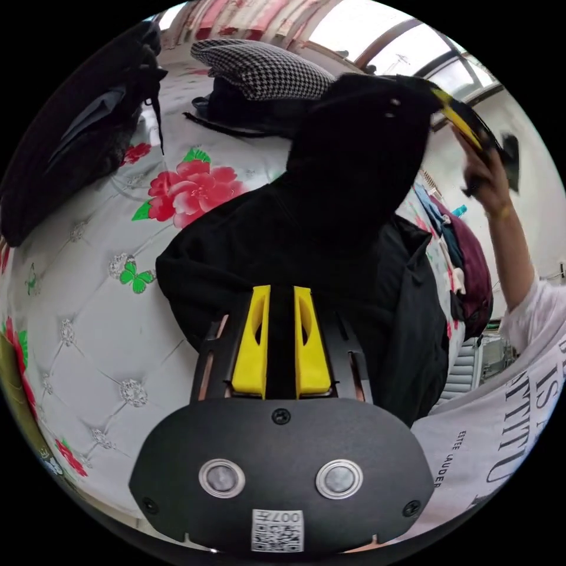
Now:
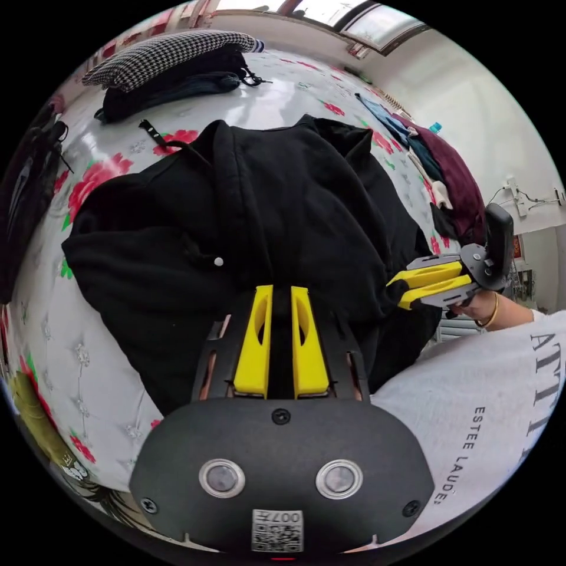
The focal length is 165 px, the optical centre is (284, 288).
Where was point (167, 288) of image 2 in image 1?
hidden
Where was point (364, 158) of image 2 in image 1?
[422, 258]
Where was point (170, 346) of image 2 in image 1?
hidden
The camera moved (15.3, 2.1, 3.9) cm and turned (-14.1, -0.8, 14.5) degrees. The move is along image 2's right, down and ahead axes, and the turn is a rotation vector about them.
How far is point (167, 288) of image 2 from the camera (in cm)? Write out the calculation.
Match in image 1: hidden, so can't triangulate
Depth by eye ≈ 13.7 cm
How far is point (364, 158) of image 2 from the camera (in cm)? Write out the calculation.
Match in image 1: (422, 258)
Lens distortion: too large to triangulate
Depth by eye ≈ 24.1 cm
